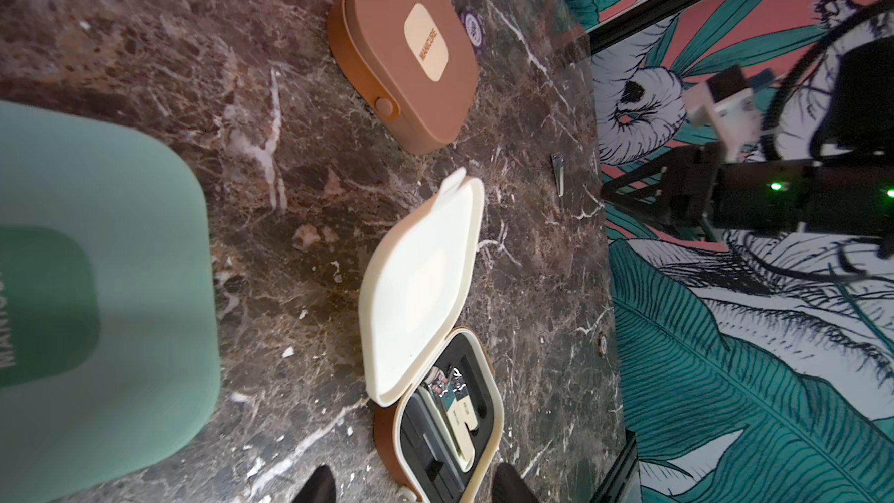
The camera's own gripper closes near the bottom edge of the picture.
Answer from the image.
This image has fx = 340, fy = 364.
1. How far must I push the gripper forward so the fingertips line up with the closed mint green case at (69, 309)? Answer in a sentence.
The closed mint green case at (69, 309) is 24 mm ahead.
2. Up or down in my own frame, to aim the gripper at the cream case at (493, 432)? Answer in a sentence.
In the gripper's own frame, the vertical direction toward the cream case at (493, 432) is down.
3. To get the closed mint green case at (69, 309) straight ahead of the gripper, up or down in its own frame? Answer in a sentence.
In the gripper's own frame, pointing straight at the closed mint green case at (69, 309) requires the gripper to move up.
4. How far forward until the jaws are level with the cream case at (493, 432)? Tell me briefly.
140 mm.
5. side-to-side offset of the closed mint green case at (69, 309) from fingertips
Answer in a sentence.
My estimate is 101 mm to the left.
